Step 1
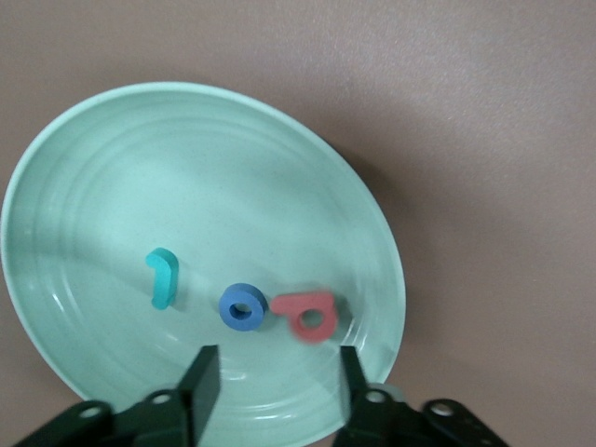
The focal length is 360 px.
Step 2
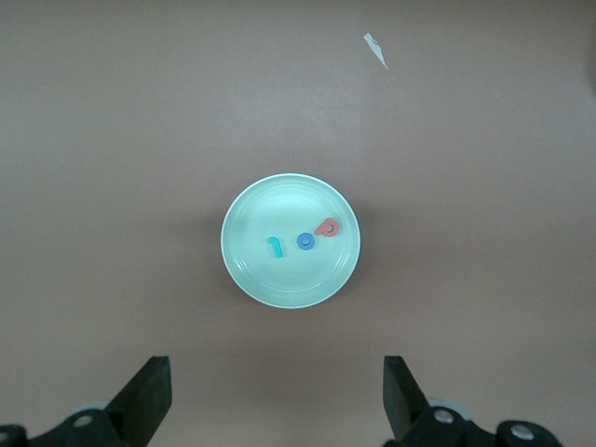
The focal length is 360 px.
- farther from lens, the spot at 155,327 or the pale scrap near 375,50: spot at 155,327
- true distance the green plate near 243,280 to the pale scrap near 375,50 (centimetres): 37.2
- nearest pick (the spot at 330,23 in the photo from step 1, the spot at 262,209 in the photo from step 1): spot at 330,23 in the photo from step 1
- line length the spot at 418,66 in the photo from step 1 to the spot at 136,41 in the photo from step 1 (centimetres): 12.5
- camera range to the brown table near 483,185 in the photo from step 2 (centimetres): 52.8
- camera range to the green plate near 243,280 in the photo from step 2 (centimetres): 52.8
